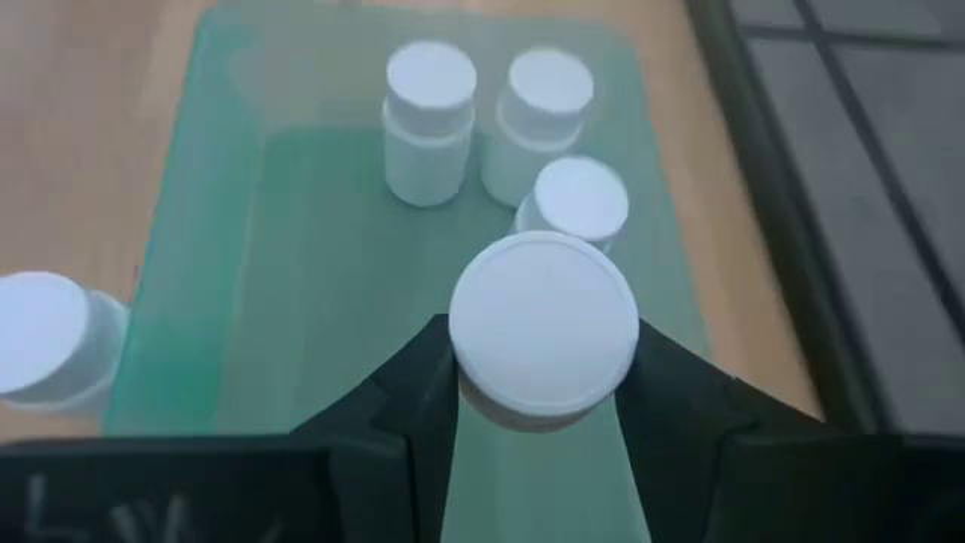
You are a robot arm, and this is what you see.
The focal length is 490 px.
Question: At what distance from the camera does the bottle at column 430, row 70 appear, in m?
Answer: 0.177 m

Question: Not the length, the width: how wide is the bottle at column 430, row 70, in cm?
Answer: 3.6 cm

